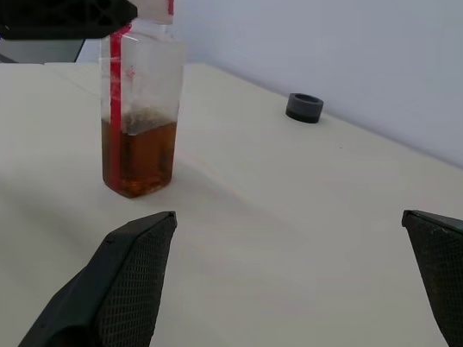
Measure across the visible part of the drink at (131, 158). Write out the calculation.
Physical span ≈ 5.9 cm
Opposite edges: (103, 158), (172, 158)
Span in pixels = 172 − 103 = 69 px
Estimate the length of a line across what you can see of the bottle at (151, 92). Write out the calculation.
Physical span ≈ 6.1 cm
Opposite edges: (102, 90), (180, 94)
Span in pixels = √((180 − 102)² + (94 − 90)²) = 78 px
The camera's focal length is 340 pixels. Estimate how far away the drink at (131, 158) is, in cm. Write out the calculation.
Distance = focal length × physical span ÷ span in pixels = 340 × 5.9 ÷ 69 = 29.1 cm
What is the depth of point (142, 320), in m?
0.07
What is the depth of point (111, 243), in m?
0.07
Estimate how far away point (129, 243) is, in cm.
7.2
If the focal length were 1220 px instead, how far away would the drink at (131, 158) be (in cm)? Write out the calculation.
Distance = focal length × physical span ÷ span in pixels = 1220 × 5.9 ÷ 69 = 104.3 cm
